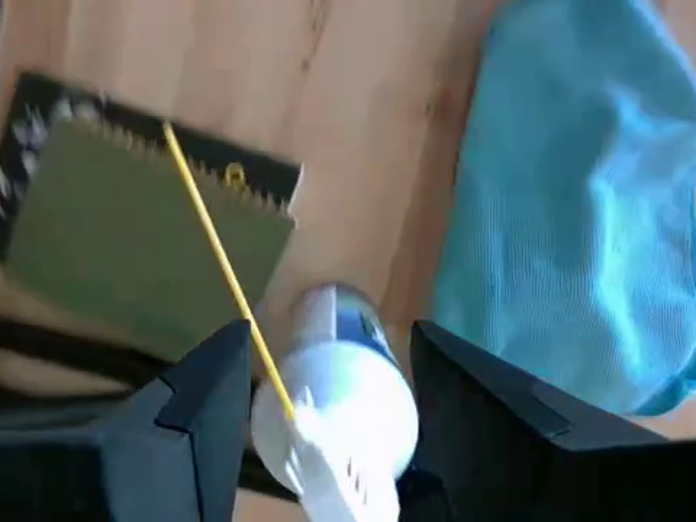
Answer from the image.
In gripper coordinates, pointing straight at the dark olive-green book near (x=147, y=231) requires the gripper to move down.
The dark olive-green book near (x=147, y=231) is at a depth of 317 mm.
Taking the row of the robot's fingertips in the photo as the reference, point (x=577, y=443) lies below it.
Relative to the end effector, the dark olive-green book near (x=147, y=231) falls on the left.
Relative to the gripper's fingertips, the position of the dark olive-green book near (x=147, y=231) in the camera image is higher.
